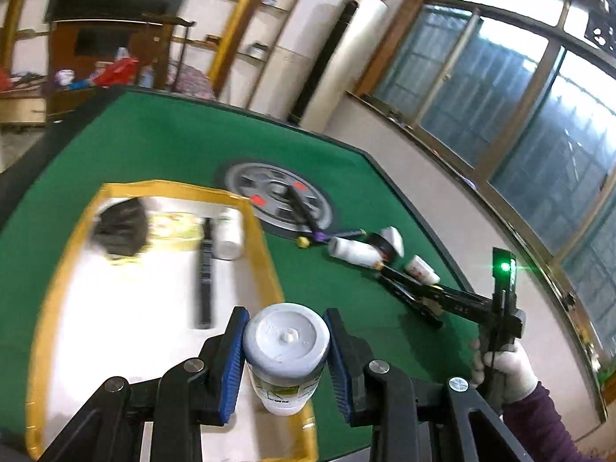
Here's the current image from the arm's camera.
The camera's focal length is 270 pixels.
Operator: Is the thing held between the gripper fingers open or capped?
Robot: capped
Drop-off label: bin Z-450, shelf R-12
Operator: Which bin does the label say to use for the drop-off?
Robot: The label says bin Z-450.
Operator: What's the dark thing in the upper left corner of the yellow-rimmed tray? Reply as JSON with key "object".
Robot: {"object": "crumpled black item"}
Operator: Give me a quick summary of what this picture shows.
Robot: A robot gripper holds a white bottle over a yellow-rimmed tray on a green table, with assorted small items, a second gripper held by a gloved hand, and windows to the right.
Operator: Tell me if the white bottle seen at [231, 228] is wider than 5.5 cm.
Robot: no
